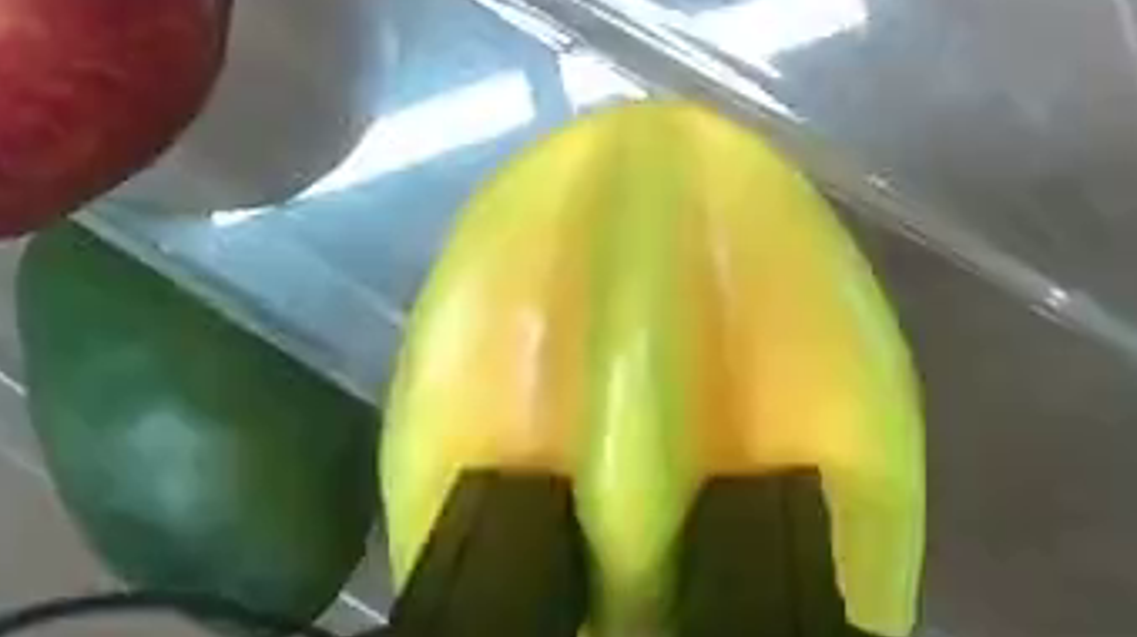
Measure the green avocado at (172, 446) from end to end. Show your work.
True size ≈ 7.6 cm
Edges: (24, 354), (357, 561)
Apparent size = √((357 − 24)² + (561 − 354)²) = 392 px
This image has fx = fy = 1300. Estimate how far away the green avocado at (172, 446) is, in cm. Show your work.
Depth = focal length × true size / apparent size = 1300 × 7.6 / 392 = 25.2 cm
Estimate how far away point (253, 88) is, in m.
0.325
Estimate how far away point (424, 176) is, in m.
0.321
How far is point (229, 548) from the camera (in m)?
0.242
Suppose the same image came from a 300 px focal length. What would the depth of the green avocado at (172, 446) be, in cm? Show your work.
Depth = focal length × true size / apparent size = 300 × 7.6 / 392 = 5.8 cm
